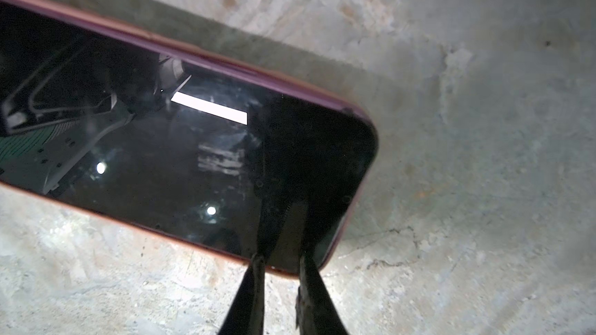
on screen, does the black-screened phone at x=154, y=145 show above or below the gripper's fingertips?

above

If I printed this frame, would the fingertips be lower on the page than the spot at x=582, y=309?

no

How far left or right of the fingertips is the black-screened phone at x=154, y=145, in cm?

left 4.4 cm

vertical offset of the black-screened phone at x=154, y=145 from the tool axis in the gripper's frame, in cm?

up 4.6 cm

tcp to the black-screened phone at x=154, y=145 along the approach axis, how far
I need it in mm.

around 12 mm

